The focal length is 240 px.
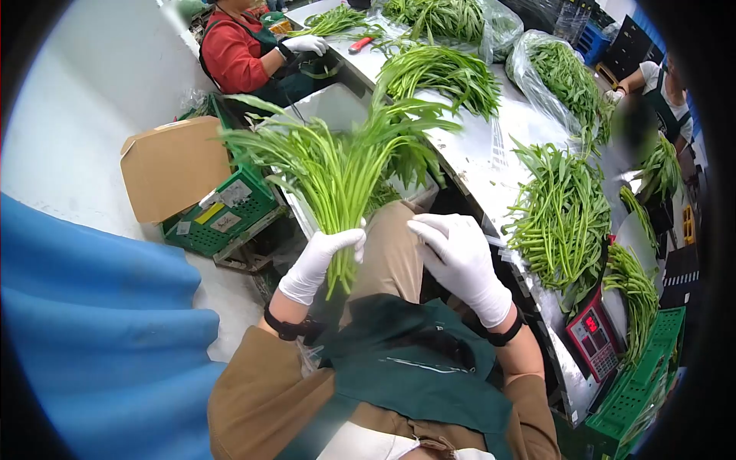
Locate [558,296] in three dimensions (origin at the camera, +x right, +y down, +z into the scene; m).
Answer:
(0.498, 0.170, 0.398)

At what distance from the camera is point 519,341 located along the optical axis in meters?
0.264

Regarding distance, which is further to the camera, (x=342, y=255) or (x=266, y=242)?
(x=266, y=242)

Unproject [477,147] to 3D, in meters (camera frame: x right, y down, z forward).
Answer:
(0.319, -0.206, 0.530)

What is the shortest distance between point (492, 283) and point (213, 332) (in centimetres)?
66.6

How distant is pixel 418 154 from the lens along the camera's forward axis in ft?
1.355

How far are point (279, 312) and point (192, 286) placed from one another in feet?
1.189

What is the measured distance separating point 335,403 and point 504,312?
24.7cm

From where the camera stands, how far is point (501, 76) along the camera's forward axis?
0.623 metres

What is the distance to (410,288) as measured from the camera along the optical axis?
1.771 ft

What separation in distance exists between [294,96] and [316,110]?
125mm

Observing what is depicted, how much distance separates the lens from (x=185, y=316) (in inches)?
16.47

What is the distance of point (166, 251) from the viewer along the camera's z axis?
0.547 meters

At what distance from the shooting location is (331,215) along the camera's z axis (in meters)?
0.341

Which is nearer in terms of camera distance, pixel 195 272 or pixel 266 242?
pixel 195 272

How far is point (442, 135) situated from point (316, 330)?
1.788 ft

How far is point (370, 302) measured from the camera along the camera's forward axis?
1.752ft

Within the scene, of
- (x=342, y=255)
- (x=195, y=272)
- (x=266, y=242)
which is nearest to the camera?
(x=342, y=255)

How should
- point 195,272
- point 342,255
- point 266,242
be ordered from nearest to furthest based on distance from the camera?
1. point 342,255
2. point 195,272
3. point 266,242

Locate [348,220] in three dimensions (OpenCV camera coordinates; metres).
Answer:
(-0.009, -0.009, 0.337)

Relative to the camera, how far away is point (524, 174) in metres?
0.485

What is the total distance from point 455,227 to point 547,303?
39.9cm
